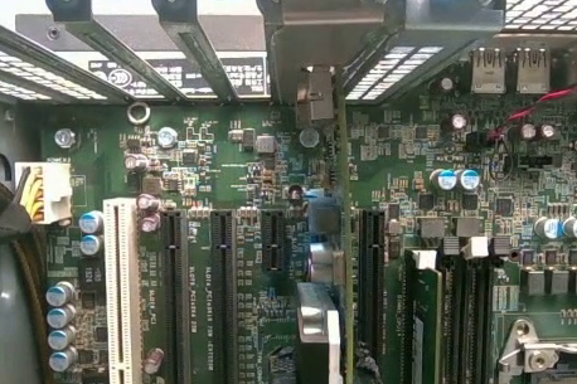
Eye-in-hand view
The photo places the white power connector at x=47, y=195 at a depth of 183mm.
